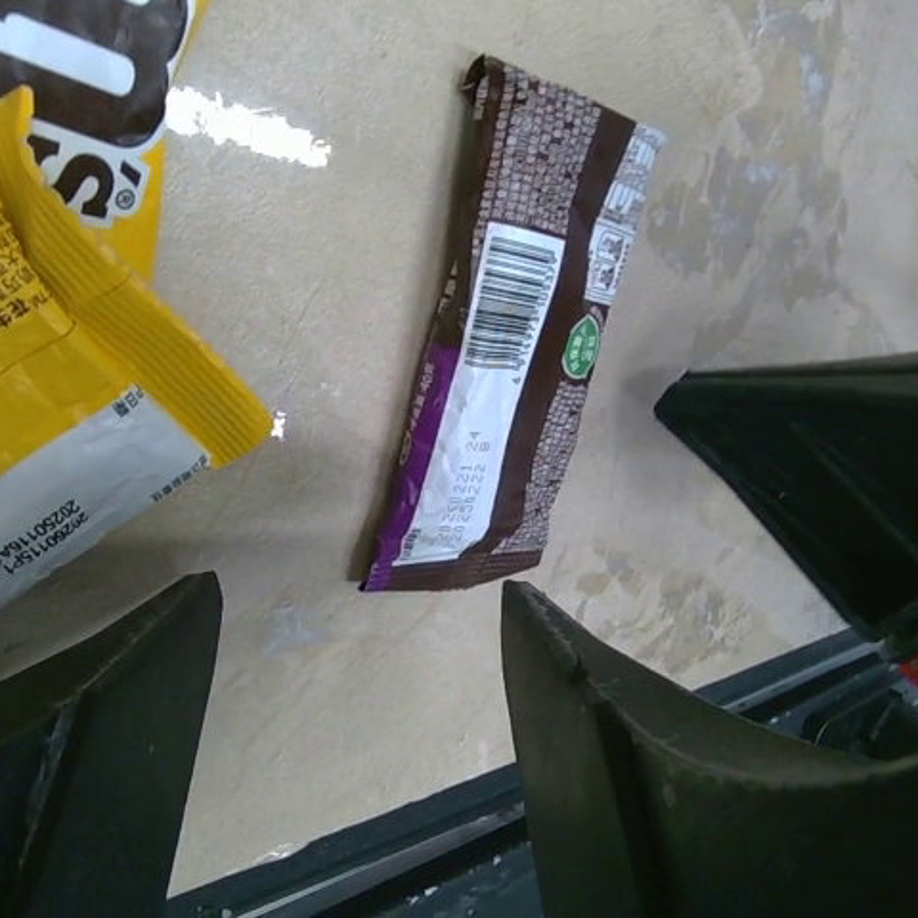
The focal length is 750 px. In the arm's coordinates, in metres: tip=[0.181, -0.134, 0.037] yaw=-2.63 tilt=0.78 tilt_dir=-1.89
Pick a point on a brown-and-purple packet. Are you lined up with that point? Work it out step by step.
Brown-and-purple packet: pixel (546, 230)
Spot straight below the gripper: (286, 537)
Error right in the image ~ 0.057 m
Error up in the image ~ 0.067 m
Image right, in the arm's axes = (cos(yaw), sin(yaw)) = (cos(-2.63), sin(-2.63)) = (-0.872, -0.490)
Image up, in the arm's axes = (-sin(yaw), cos(yaw)) = (0.490, -0.872)
Move = error right * image right + error up * image up = 0.057 * (-0.872, -0.490) + 0.067 * (0.490, -0.872) = (-0.017, -0.086) m
New position = tip + move = (0.181, -0.134) + (-0.017, -0.086) = (0.164, -0.220) m
Distance to move = sqrt((-0.017)**2 + (-0.086)**2) = 0.088 m
Lined up (within 0.02 m)? 0.088 >= 0.02, so no
